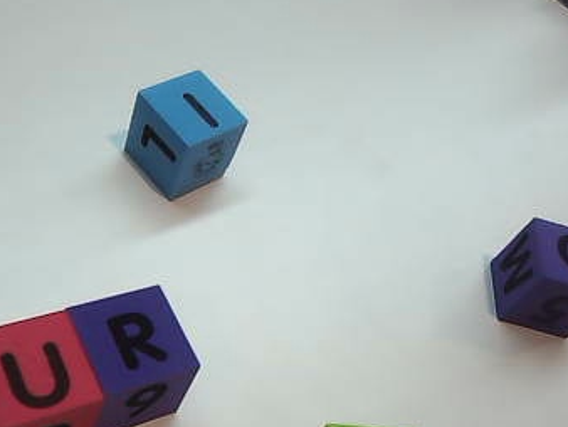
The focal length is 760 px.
is the blue block @ 185,131 down or up from the purple block @ 550,274 in the photo? one word answer
up
Seen in the photo, is the blue block @ 185,131 positioned left or right of the purple block @ 550,274?
left
Is the width of the blue block @ 185,131 under 130 millimetres? Answer yes or no.
yes
